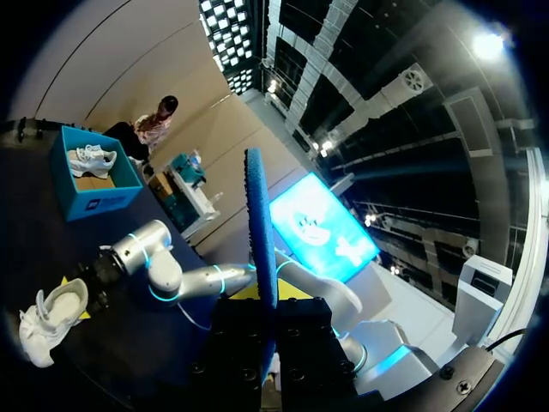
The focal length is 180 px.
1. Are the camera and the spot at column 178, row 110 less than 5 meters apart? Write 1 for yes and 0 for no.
1
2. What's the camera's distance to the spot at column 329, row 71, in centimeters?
337.8 centimeters.
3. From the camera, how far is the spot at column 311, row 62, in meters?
3.523 meters.
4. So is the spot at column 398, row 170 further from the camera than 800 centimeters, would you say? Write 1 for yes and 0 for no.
0
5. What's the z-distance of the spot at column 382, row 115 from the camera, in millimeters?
3172 millimeters.
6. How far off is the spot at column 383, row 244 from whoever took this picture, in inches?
258.8 inches.
